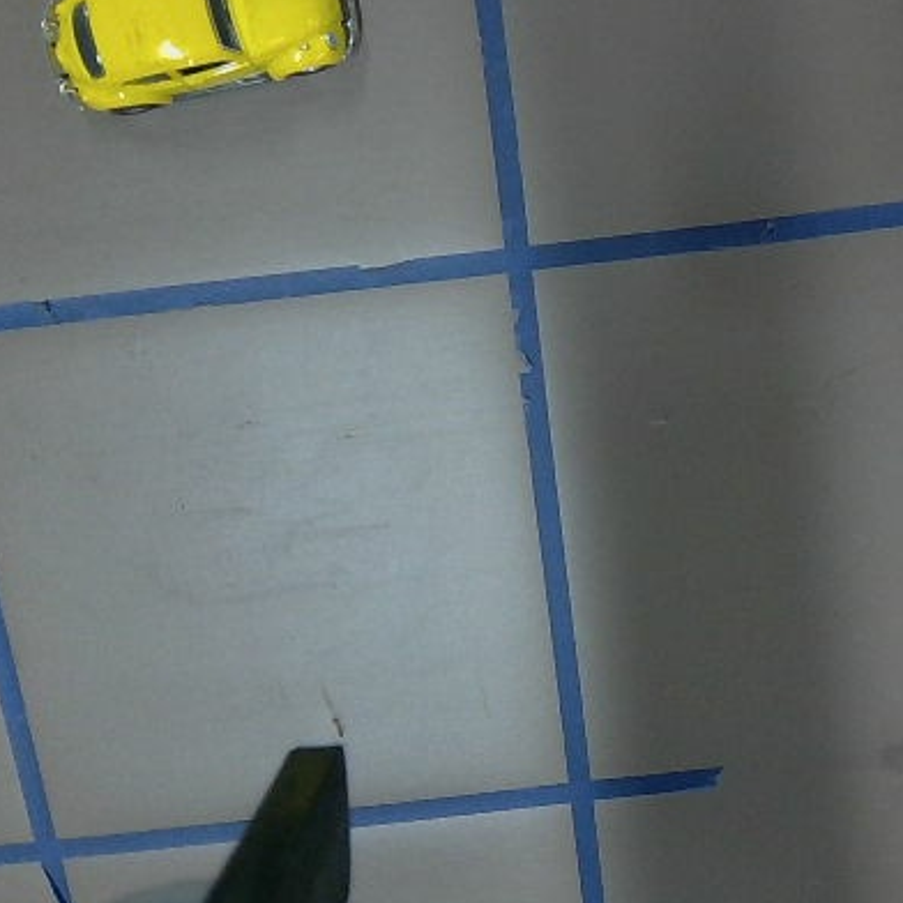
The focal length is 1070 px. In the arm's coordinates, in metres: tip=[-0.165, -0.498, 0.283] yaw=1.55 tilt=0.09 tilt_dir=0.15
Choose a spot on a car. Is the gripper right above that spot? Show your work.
Car: at (148, 40)
Going straight down, the gripper lands at: (601, 394)
Offset right in the image ≈ -0.164 m
Offset up in the image ≈ 0.138 m
Image right, in the arm's axes = (cos(yaw), sin(yaw)) = (cos(1.55), sin(1.55)) = (0.021, 1.000)
Image up, in the arm's axes = (-sin(yaw), cos(yaw)) = (-1.000, 0.021)
Move = offset right × image right + offset up × image up = -0.164 × (0.021, 1.000) + 0.138 × (-1.000, 0.021) = (-0.141, -0.161) m
New position = tip + move = (-0.165, -0.498) + (-0.141, -0.161) = (-0.306, -0.659) m
Length of the move = √((-0.141)² + (-0.161)²) = 0.214 m
Lined up (within 0.02 m)? 0.214 ≥ 0.02, so no
